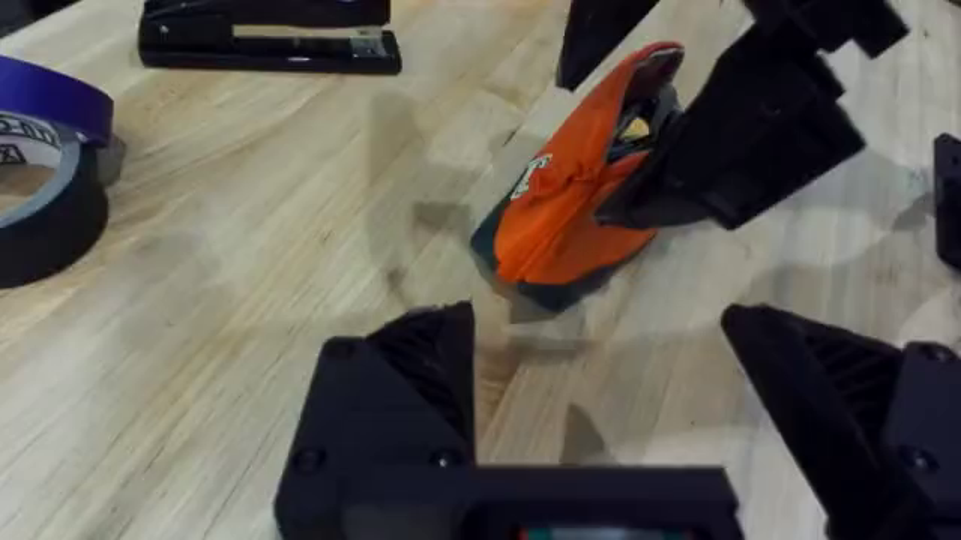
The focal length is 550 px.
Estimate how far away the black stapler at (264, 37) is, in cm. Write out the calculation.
Physical span ≈ 18.0 cm
Edge pixels: (138, 37), (394, 37)
Span in pixels = 394 - 138 = 256 px
Depth = focal length × physical span / span in pixels = 550 × 18.0 / 256 = 38.7 cm
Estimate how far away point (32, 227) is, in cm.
26.5
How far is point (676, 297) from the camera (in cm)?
39.5
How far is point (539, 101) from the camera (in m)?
0.467
